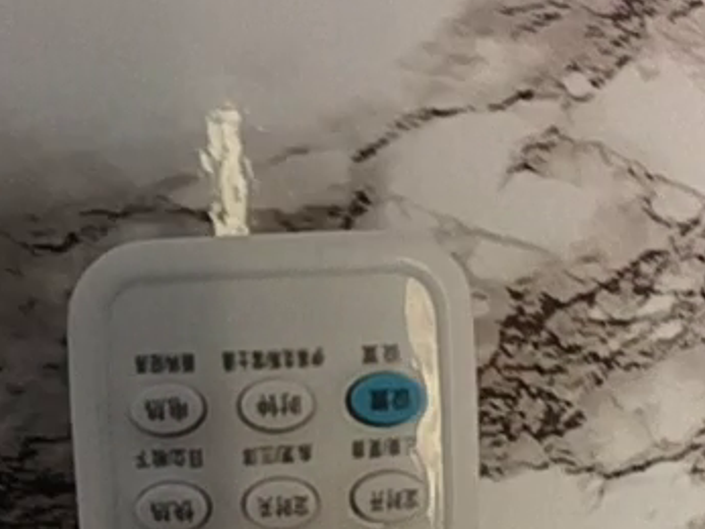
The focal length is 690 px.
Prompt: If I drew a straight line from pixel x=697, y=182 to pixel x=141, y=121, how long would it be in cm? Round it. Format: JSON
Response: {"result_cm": 10}

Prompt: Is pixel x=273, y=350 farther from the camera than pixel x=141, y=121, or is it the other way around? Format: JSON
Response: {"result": "pixel x=141, y=121"}

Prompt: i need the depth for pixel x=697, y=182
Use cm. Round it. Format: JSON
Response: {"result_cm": 13}

